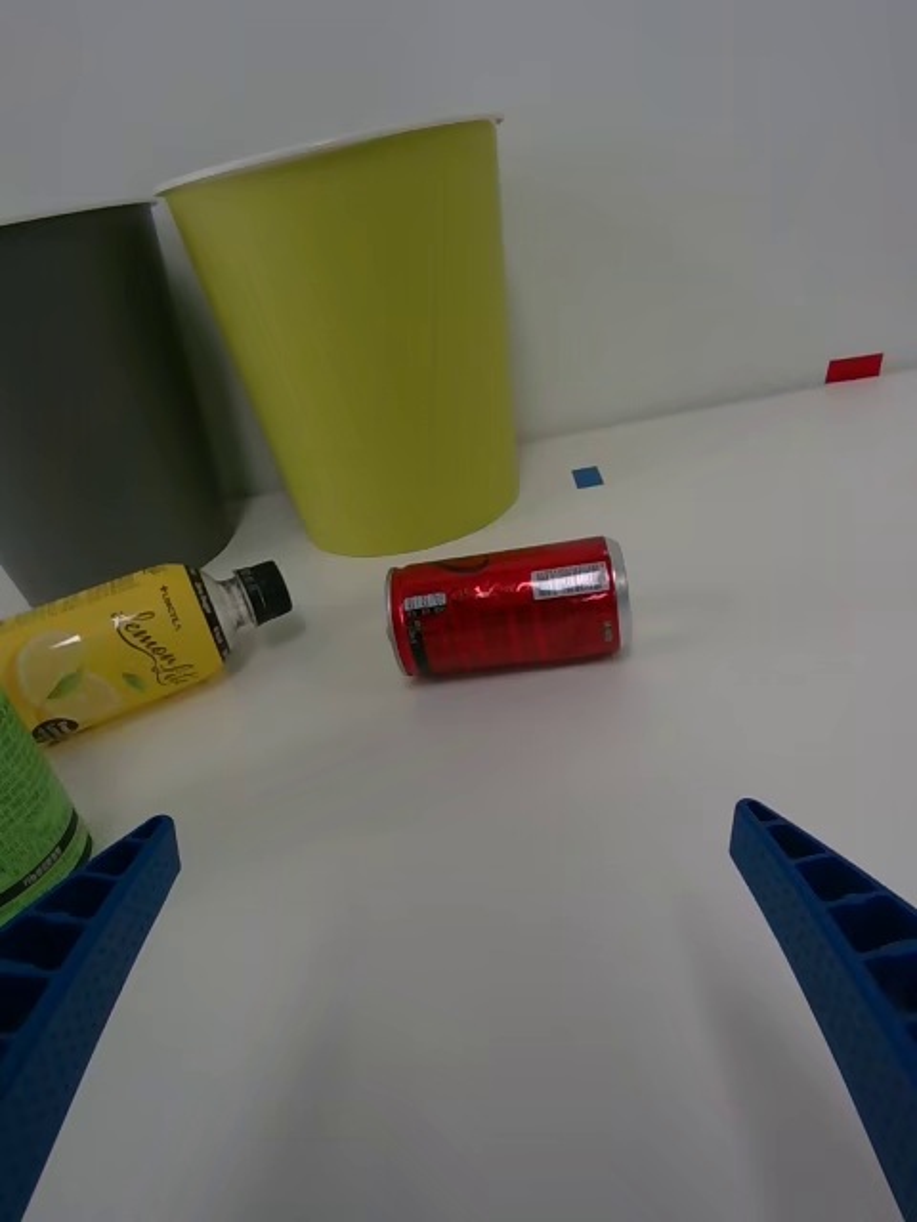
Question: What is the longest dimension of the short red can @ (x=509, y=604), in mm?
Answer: 104 millimetres

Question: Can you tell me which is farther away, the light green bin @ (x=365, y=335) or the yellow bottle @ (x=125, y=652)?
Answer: the light green bin

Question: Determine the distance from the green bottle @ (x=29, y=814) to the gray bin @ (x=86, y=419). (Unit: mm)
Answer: 275 millimetres

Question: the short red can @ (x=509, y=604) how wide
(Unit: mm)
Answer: 54 millimetres

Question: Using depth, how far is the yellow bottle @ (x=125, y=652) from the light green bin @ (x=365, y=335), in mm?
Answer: 210 millimetres

